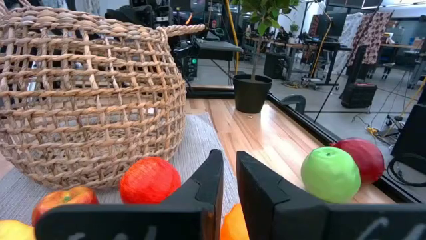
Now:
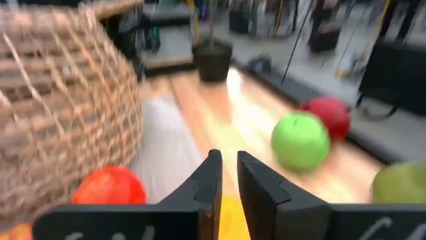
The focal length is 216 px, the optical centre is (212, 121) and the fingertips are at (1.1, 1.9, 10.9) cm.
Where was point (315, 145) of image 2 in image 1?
[346, 177]
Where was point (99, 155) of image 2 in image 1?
[148, 146]
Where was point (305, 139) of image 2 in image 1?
[337, 170]
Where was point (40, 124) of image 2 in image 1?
[112, 108]
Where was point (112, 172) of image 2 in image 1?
[156, 161]
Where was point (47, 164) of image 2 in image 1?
[108, 142]
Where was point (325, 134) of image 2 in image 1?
[357, 172]
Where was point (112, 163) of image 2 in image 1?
[155, 156]
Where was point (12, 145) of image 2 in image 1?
[88, 120]
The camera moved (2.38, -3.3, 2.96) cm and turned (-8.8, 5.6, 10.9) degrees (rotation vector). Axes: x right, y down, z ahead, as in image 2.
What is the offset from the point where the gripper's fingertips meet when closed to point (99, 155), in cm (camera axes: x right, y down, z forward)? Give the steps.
In image 1: (148, 146)
Lens distortion: small
Without the rotation = (148, 146) rotated by (8.8, -5.6, -10.9) degrees = (128, 127)
Disparity in x = 128 − 99 = 29 px
Pixels from centre = 128 − 212 = -84 px
Depth = (focal length × move right − pixels from centre × move ahead) / disparity = (216 × 2.38 − (-84) × 2.96) / 29 = (514.08 − (-248.64)) / 29 = 762.72 / 29 = 26.3 cm
Right of the camera = (x − centre x) × depth / focal length = (99 − 212) × 26.3 / 216 = -13.8 cm
Down from the camera = (y − centre y) × depth / focal length = (155 − 121) × 26.3 / 216 = 4.1 cm
From the fingertips = (right, down, depth) − fingertips = (-13.8, 4.1, 26.3) − (1.1, 1.9, 10.9) = (-14.9, 2.2, 15.4) cm
Would closing now pinch that exact spot? no
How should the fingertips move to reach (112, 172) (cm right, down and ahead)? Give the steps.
In image 1: (156, 161)
Lens distortion: small
Without the rotation = (156, 161) rotated by (8.8, -5.6, -10.9) degrees = (140, 140)
Disparity in y = 140 − 172 = -32 px
Pixels from centre = 140 − 121 = 19 px
Depth = (focal length × move down − pixels from centre × move ahead) / disparity = (216 × (-3.3) − 19 × 2.96) / (-32) = (-712.8 − 56.24) / (-32) = -769.04 / (-32) = 24.0 cm
Right of the camera = (x − centre x) × depth / focal length = (112 − 212) × 24.0 / 216 = -11.1 cm
Down from the camera = (y − centre y) × depth / focal length = (172 − 121) × 24.0 / 216 = 5.7 cm
From the fingertips = (right, down, depth) − fingertips = (-11.1, 5.7, 24.0) − (1.1, 1.9, 10.9) = (-12.2, 3.8, 13.1) cm
Would closing now pinch that exact spot? no
